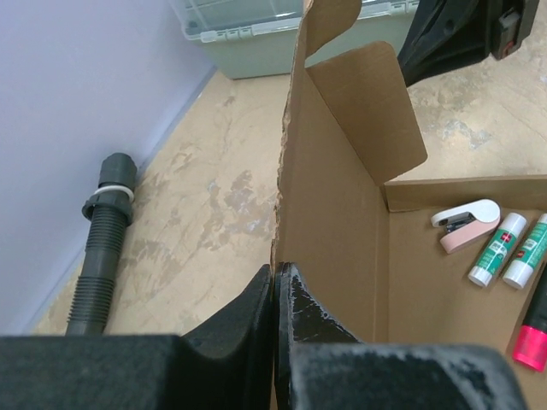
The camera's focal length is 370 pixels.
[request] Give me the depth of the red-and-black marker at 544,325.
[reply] 30.8 centimeters
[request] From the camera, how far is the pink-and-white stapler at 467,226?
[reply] 36.7 centimeters
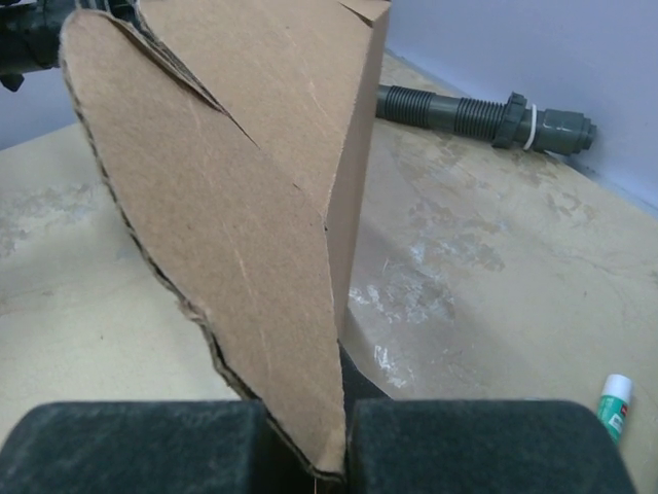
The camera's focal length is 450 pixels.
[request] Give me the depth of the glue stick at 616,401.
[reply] 34.7 centimeters
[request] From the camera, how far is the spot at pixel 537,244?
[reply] 47.9 centimeters
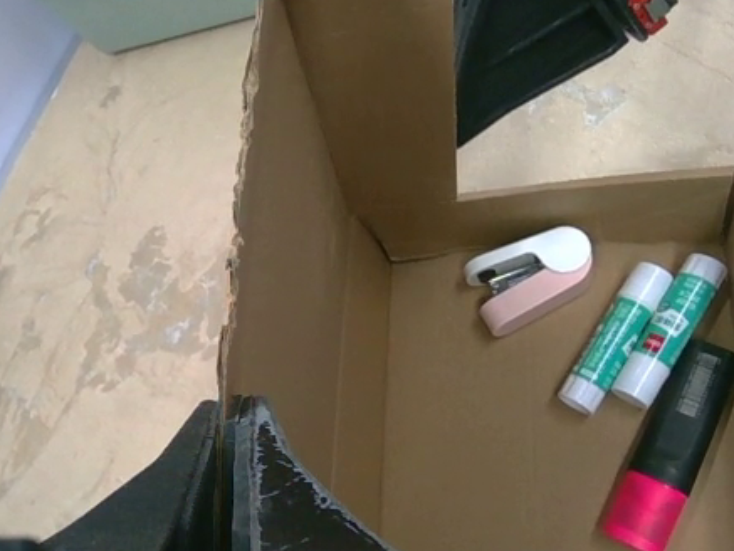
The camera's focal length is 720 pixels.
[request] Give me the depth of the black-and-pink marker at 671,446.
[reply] 34.7 centimeters
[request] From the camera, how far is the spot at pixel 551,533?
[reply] 36.3 centimeters
